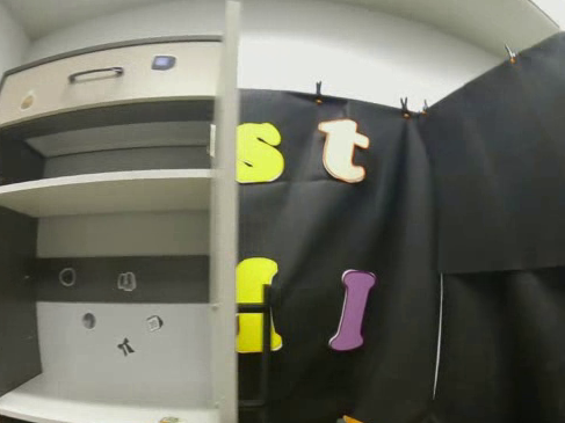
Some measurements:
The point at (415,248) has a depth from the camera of 116.6 centimeters.
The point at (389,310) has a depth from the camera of 110.0 centimeters.
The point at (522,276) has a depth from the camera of 82.4 centimeters.
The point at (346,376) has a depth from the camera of 102.3 centimeters.
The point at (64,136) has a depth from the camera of 63.7 centimeters.
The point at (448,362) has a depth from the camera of 103.1 centimeters.
